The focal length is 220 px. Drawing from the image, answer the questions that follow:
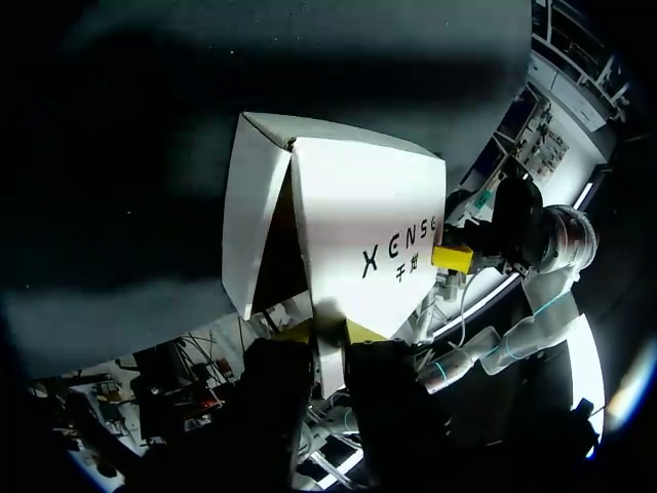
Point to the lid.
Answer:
(360, 225)

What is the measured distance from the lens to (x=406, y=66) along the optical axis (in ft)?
0.370

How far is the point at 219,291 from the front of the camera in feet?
0.589

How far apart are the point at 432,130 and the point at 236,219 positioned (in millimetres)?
233

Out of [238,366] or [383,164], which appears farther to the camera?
[238,366]

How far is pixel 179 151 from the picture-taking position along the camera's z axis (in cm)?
7.4

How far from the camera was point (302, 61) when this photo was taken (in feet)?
0.254

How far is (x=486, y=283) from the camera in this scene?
4006mm

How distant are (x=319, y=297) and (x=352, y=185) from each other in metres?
0.056

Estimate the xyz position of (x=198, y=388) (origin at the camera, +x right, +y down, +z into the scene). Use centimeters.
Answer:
(-89.6, 100.6, 101.3)

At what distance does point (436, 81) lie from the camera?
0.473ft

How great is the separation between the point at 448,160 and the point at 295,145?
0.369m

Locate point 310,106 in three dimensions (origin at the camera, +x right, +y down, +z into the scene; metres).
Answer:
(-0.011, -0.075, 0.104)

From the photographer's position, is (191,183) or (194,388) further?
(194,388)

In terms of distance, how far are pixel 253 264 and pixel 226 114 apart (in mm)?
77

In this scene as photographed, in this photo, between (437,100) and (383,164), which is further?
(437,100)

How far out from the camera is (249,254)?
4.26 inches

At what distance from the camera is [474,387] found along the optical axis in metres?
2.677
